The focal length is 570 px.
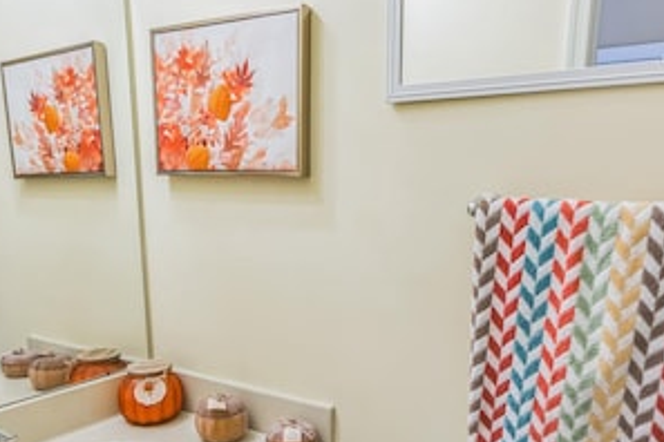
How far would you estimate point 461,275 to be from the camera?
3.37 ft

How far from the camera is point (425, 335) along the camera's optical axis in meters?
1.07

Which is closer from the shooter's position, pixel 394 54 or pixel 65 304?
pixel 394 54

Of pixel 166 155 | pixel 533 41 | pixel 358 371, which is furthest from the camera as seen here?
pixel 166 155

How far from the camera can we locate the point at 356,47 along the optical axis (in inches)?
45.0

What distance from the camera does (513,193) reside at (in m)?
0.98

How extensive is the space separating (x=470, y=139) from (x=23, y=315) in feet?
3.54

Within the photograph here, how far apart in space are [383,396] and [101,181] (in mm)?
876

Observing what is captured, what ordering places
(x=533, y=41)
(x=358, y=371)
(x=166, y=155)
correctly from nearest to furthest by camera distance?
1. (x=533, y=41)
2. (x=358, y=371)
3. (x=166, y=155)

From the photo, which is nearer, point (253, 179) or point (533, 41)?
point (533, 41)

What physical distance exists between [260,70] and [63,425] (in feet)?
3.05

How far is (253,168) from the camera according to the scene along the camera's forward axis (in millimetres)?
1236

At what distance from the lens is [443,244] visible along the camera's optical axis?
41.2 inches

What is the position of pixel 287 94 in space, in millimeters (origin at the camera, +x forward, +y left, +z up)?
(1191, 84, 236)

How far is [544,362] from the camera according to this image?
87cm

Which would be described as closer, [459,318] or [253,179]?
[459,318]

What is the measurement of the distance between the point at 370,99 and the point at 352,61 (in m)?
0.08

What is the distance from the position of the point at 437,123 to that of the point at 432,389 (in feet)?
1.64

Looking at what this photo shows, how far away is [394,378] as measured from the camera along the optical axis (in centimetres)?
111

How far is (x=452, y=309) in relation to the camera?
40.8 inches

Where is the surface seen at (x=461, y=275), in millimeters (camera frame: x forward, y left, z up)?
(1028, -241, -107)

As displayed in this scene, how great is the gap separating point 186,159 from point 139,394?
1.89ft

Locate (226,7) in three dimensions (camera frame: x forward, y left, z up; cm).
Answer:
(129, 21, 43)
